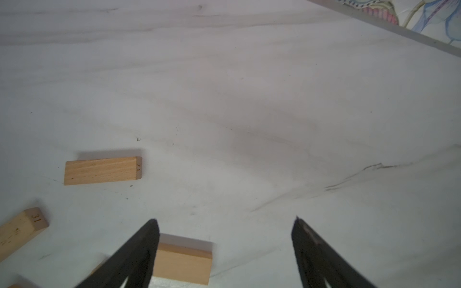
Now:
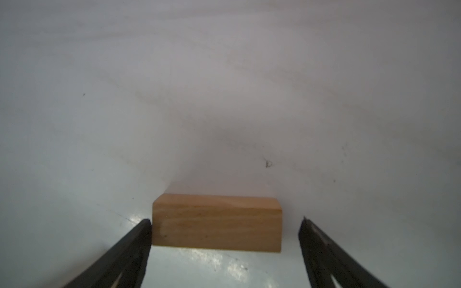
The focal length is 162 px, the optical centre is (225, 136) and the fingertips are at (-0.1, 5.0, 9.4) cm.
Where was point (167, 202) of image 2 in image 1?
[74, 160]
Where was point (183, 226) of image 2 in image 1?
[82, 171]
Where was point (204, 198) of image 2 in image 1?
[97, 161]
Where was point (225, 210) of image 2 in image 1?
[104, 160]
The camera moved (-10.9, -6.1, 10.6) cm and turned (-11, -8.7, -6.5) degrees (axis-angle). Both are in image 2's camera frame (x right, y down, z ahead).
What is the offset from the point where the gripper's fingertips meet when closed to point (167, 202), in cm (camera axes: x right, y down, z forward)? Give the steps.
Match in image 1: (74, 160)
Lens distortion: small
With the camera's turn undone = (74, 160) rotated by (11, 8.7, 6.5) degrees = (115, 114)
Disparity in y = 114 − 202 = -88 px
Pixels from centre = 114 − 136 = -22 px
Depth = (focal length × move down − pixels from centre × move ahead) ÷ disparity = (162 × (-6.1) − (-22) × 10.6) ÷ (-88) = (-988.2 − (-233.2)) ÷ (-88) = -755 ÷ (-88) = 8.6 cm
Right of the camera ≈ -3.1 cm
Down from the camera ≈ 3.3 cm
From the fingertips = (right, down, depth) − fingertips = (-3.1, 3.3, 8.6) − (-0.1, 5.0, 9.4) = (-3.0, -1.7, -0.8) cm
Is that point where the fingertips would close? no
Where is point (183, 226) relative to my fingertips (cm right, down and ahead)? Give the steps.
Match in image 1: (82, 171)
Lens distortion: small
With the camera's turn undone = (82, 171) rotated by (11, 8.7, 6.5) degrees = (121, 124)
Disparity in y = 124 − 226 = -102 px
Pixels from centre = 124 − 136 = -12 px
Depth = (focal length × move down − pixels from centre × move ahead) ÷ disparity = (162 × (-6.1) − (-12) × 10.6) ÷ (-102) = (-988.2 − (-127.2)) ÷ (-102) = -861 ÷ (-102) = 8.4 cm
Right of the camera ≈ -2.2 cm
Down from the camera ≈ 4.4 cm
From the fingertips = (right, down, depth) − fingertips = (-2.2, 4.4, 8.4) − (-0.1, 5.0, 9.4) = (-2.1, -0.6, -1.0) cm
Is that point where the fingertips would close? maybe
